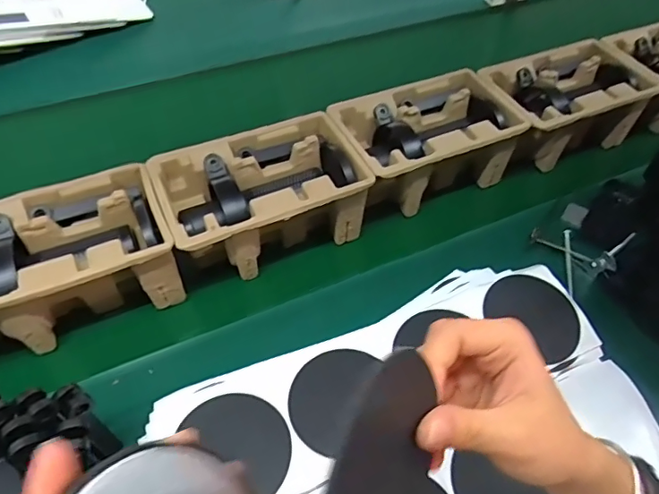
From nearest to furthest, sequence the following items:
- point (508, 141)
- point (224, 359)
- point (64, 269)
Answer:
1. point (64, 269)
2. point (224, 359)
3. point (508, 141)

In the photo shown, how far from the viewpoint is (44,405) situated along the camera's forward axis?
0.382m

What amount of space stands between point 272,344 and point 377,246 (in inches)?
7.94

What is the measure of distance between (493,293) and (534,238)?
0.492ft

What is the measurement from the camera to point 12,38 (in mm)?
897

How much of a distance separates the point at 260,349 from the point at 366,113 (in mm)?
320

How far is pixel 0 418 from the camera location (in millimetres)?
358

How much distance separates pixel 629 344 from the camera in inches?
22.61

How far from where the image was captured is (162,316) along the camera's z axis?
0.623 metres

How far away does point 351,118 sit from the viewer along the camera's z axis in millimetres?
644

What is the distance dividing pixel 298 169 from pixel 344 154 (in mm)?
68

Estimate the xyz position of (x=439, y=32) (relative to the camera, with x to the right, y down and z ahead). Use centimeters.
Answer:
(23.8, -46.4, 107.7)

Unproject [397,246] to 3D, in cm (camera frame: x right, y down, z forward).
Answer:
(9.2, -0.1, 68.2)

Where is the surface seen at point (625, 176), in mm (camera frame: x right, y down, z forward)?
(384, -91, 631)

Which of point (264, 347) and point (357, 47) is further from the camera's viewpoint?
point (357, 47)

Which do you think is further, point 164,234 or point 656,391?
point 656,391

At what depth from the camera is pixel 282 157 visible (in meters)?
0.629

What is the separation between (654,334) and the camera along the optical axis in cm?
54.2

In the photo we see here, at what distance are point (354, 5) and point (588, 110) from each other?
578 millimetres

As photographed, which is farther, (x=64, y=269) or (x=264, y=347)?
(x=264, y=347)

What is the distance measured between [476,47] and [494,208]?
54.4 centimetres

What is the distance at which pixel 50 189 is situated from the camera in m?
0.560

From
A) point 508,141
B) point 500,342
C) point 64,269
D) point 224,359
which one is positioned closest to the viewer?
point 500,342
